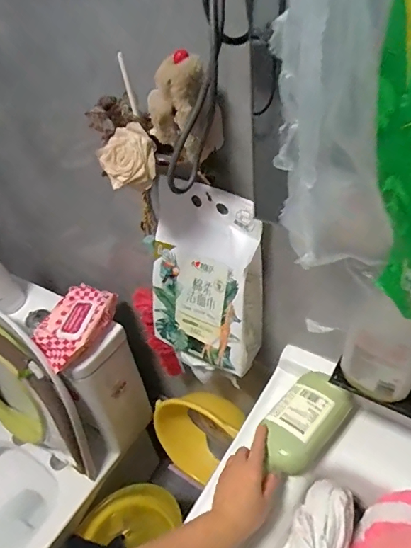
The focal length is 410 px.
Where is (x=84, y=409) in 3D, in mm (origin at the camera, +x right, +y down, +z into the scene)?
(-266, 299, 912)

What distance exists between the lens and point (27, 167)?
40.46 inches

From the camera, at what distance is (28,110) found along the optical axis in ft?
3.283

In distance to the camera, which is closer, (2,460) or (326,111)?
(326,111)

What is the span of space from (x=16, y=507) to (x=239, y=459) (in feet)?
2.884

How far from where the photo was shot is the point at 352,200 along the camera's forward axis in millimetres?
308

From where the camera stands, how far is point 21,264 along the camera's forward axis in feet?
3.673

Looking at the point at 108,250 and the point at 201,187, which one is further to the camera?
the point at 108,250

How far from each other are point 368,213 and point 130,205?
878 mm

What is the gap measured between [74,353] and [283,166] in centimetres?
61.9

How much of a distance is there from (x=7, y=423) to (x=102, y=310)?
1.571 feet

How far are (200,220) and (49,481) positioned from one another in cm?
96.4

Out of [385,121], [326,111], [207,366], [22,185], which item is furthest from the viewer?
[22,185]

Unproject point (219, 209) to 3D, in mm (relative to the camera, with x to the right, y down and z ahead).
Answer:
(20, -95, 609)

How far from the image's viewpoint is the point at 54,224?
1111 mm

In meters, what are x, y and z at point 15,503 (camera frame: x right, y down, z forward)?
(-0.517, 0.622, 1.125)

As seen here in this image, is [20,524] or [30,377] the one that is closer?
[30,377]

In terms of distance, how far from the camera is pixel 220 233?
627 millimetres

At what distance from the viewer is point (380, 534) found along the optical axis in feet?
1.842

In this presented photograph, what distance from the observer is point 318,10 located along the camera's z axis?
236 millimetres

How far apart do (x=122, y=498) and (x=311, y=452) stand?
71.2 cm

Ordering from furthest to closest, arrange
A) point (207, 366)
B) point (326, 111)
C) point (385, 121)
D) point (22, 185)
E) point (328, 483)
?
point (22, 185), point (207, 366), point (328, 483), point (326, 111), point (385, 121)

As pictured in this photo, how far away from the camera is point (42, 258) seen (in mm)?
1129
